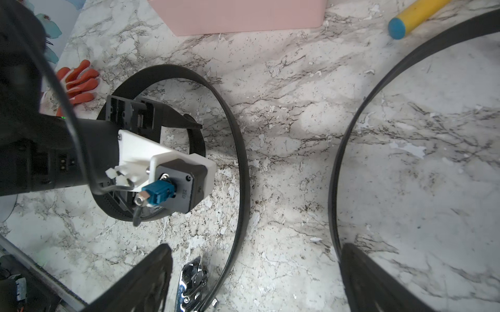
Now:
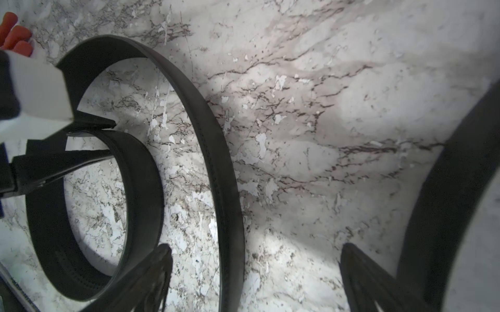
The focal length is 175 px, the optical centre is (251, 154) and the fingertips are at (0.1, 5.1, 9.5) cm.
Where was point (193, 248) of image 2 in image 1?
[216, 205]
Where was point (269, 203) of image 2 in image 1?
[265, 171]
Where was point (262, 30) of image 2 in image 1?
[262, 84]
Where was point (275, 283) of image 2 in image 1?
[268, 216]
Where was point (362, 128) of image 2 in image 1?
[311, 129]
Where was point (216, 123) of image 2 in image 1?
[236, 128]
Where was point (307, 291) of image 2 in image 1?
[286, 216]
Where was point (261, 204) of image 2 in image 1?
[261, 171]
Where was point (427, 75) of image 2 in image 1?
[336, 106]
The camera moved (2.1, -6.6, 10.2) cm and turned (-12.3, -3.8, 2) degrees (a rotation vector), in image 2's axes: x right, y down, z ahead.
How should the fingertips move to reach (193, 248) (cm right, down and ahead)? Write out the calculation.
Match in image 1: (216, 205)
Lens distortion: small
Without the rotation = (216, 205) rotated by (12.3, 3.8, -2) degrees = (230, 167)
Disparity in y = 167 - 248 = -81 px
Pixels from centre = 167 - 154 = 13 px
Depth = (focal length · move down - pixels from centre · move ahead) / disparity = (175 · (-6.6) - 13 · 10.2) / (-81) = (-1155 - 132.6) / (-81) = -1287.6 / (-81) = 15.9 cm
Right of the camera ≈ -5.3 cm
Down from the camera ≈ 8.0 cm
From the fingertips = (right, down, depth) - fingertips = (-5.3, 8.0, 15.9) - (0.1, 5.1, 9.5) = (-5.4, 2.9, 6.4) cm
Between the fingers? no
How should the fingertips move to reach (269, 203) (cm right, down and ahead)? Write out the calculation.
Match in image 1: (265, 171)
Lens distortion: small
Without the rotation = (265, 171) rotated by (12.3, 3.8, -2) degrees = (277, 133)
Disparity in y = 133 - 203 = -70 px
Pixels from centre = 133 - 154 = -21 px
Depth = (focal length · move down - pixels from centre · move ahead) / disparity = (175 · (-6.6) - (-21) · 10.2) / (-70) = (-1155 - (-214.2)) / (-70) = -940.8 / (-70) = 13.4 cm
Right of the camera ≈ 1.4 cm
Down from the camera ≈ 3.5 cm
From the fingertips = (right, down, depth) - fingertips = (1.4, 3.5, 13.4) - (0.1, 5.1, 9.5) = (1.3, -1.6, 3.9) cm
Between the fingers? no
